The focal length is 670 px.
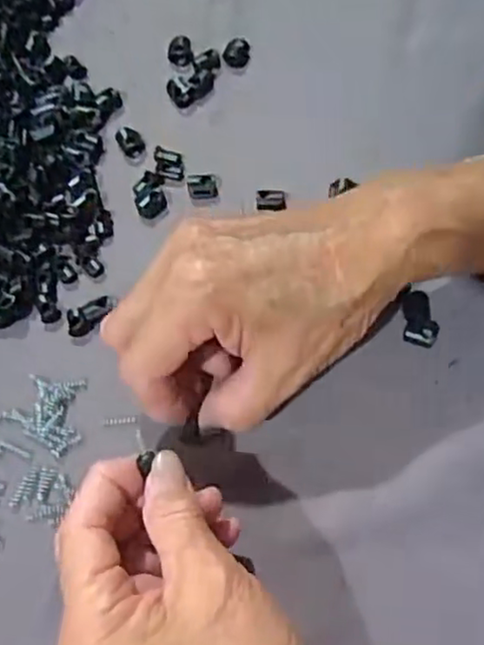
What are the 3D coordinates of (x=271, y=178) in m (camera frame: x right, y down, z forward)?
(0.025, -0.110, 0.571)

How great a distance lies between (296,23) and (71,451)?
1.034 ft

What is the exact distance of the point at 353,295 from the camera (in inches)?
10.20

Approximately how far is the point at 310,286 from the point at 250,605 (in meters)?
0.12

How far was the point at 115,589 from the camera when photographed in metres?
0.21

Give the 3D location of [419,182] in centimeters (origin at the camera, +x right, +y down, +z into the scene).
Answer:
(7.0, -5.3, 27.7)

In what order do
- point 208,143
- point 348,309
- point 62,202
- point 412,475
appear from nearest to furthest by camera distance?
point 348,309, point 412,475, point 62,202, point 208,143

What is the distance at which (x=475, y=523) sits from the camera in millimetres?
275

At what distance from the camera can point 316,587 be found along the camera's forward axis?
0.869 feet

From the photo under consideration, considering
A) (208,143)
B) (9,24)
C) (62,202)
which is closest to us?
(62,202)

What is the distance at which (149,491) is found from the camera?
24.2 centimetres

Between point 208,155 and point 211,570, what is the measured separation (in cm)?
40.1

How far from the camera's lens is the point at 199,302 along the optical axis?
0.25 m

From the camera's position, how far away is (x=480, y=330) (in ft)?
1.07

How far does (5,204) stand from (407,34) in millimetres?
283

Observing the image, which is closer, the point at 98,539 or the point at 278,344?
the point at 98,539

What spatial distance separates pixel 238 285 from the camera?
253 millimetres

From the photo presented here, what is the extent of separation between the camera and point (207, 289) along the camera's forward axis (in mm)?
252

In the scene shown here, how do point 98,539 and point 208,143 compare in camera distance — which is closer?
point 98,539

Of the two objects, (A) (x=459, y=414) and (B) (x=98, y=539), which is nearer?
(B) (x=98, y=539)

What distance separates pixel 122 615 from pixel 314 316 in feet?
0.42

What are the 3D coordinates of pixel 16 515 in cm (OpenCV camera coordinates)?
(-10.1, 8.6, 28.8)

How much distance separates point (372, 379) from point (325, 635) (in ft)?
0.40
